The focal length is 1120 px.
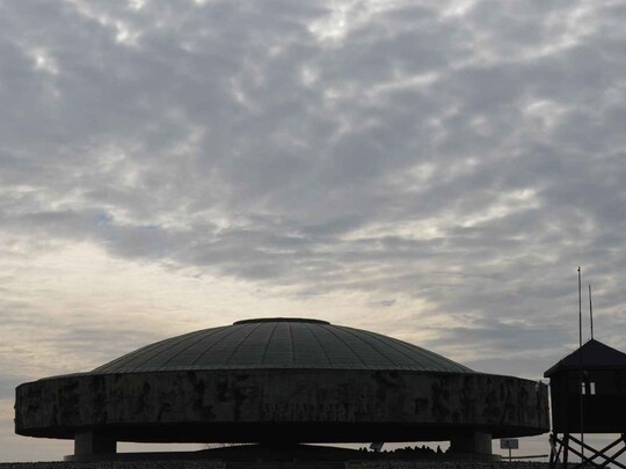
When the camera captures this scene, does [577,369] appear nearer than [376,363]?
Yes

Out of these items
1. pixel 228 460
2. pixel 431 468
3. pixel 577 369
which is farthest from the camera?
pixel 228 460

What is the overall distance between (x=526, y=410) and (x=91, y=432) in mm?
22978

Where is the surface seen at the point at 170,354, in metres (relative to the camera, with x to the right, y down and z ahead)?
(-7.66, 6.52, 60.10)

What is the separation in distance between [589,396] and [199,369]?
2029 centimetres

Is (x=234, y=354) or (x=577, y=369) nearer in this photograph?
(x=577, y=369)

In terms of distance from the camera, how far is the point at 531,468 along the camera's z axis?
5154 cm

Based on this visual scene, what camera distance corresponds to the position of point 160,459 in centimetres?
5437

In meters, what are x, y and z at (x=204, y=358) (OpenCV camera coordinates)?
(-5.68, 6.51, 58.37)

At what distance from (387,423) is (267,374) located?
254 inches

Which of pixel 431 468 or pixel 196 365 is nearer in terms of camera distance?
pixel 431 468

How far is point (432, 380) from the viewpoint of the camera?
181ft

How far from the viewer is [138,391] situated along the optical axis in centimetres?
5429

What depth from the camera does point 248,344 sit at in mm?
60078

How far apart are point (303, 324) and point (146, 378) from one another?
14062 millimetres

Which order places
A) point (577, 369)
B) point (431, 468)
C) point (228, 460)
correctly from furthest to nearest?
point (228, 460) → point (431, 468) → point (577, 369)

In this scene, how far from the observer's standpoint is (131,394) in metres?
54.4

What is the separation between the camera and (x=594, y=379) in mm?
40653

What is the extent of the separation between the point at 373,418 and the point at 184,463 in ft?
34.1

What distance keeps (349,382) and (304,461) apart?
16.4 feet

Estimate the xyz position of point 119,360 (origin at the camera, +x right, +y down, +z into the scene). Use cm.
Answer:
(-1126, 739, 6487)

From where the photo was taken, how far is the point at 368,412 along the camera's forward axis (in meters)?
53.8

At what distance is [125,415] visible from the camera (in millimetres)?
54358
